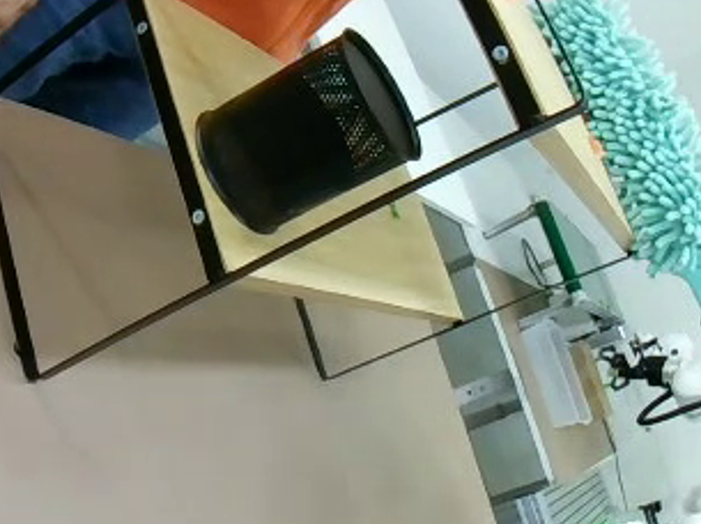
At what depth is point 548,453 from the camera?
1855mm

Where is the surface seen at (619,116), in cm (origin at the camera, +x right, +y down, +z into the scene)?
(21.9, -12.4, 65.4)

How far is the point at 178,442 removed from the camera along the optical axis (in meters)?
0.659

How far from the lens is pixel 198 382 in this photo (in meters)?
0.735

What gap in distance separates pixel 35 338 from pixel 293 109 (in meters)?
0.266

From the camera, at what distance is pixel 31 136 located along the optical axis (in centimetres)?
66.7

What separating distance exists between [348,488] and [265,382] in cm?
16.4

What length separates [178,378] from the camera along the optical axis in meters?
0.704

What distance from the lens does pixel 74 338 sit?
0.599 meters

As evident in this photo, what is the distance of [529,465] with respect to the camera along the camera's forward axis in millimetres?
1840

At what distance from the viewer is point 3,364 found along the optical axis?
20.22 inches

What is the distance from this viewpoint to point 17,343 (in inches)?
21.03

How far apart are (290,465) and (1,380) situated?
39.3cm

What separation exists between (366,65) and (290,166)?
65 mm

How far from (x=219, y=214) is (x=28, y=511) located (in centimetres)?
22.7

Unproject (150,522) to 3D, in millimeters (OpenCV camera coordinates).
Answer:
(-147, 190, 574)

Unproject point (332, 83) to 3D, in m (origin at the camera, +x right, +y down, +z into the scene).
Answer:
(-0.008, -0.091, 0.419)
